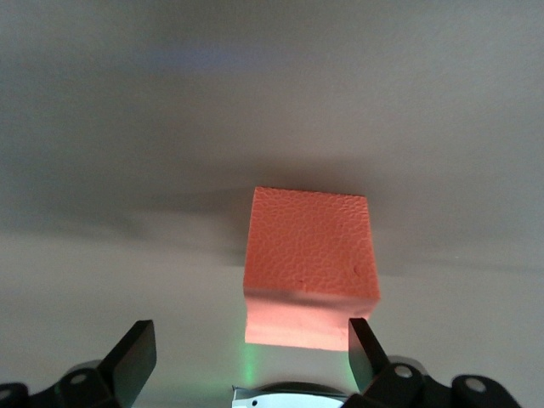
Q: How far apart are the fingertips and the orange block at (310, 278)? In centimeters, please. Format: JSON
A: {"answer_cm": 4.6}
